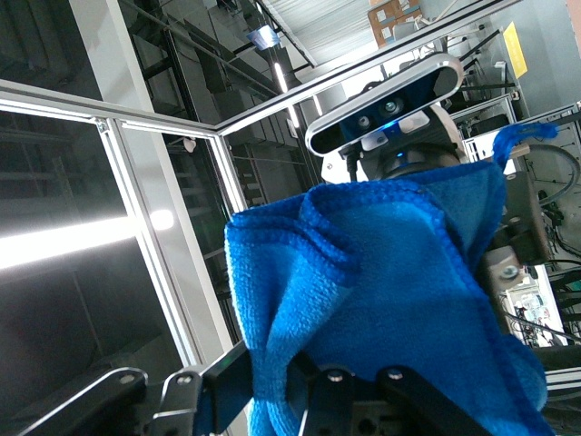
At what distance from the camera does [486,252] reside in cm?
17.2

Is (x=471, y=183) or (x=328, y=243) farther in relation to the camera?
(x=471, y=183)

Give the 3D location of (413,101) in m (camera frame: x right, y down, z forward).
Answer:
(0.089, -0.087, 0.259)

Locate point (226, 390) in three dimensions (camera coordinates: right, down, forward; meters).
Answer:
(-0.021, 0.055, 0.112)

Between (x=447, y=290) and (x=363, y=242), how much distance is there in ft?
0.13

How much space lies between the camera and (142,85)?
2.24 meters

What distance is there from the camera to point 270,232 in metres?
0.12

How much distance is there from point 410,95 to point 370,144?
0.167ft

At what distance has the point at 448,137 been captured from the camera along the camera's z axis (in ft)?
0.92

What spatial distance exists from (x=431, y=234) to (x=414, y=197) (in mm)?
16

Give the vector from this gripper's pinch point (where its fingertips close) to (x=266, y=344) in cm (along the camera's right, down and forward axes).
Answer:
(0.1, -1.5, -3.8)

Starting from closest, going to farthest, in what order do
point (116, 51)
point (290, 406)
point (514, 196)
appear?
point (290, 406)
point (514, 196)
point (116, 51)

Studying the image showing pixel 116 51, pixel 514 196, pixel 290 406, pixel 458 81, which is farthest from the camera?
pixel 116 51

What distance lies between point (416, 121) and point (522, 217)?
12.6cm

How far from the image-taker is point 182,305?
821mm

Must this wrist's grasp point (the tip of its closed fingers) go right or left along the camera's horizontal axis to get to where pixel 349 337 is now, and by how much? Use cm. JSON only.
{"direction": "right", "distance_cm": 3.2}

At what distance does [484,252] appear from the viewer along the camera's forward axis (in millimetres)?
171

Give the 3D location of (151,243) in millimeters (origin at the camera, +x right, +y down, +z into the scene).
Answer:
(-313, 54, 773)

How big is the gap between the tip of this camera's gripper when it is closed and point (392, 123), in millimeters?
195

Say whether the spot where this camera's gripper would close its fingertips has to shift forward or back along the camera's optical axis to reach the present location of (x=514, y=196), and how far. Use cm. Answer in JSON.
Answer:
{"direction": "forward", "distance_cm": 2.7}

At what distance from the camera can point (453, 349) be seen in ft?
0.43

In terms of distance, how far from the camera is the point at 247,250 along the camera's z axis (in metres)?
0.12

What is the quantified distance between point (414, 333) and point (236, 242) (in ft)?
0.25

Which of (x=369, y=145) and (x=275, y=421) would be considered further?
(x=369, y=145)

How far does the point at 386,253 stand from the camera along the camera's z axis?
5.43 inches

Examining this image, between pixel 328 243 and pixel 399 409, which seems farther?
pixel 328 243

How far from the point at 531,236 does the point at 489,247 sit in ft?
0.09
